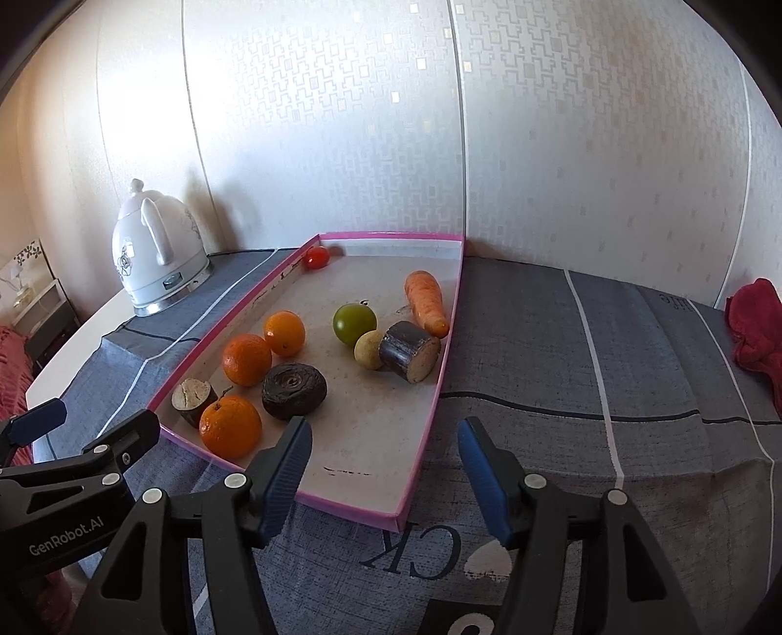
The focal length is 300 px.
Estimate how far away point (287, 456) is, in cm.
8.7
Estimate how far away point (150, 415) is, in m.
0.110
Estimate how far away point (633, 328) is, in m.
0.213
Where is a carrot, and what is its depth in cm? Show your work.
Location: (422, 289)
Edges: (412, 310), (442, 299)
Apparent span = sqrt((442 - 412)^2 + (310 - 299)^2) = 32 px
True span ≈ 2.4 cm
Depth = focal length * true span / apparent span = 300 * 2.4 / 32 = 22.5 cm
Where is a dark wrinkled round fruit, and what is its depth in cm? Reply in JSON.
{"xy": [294, 389], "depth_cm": 17.7}
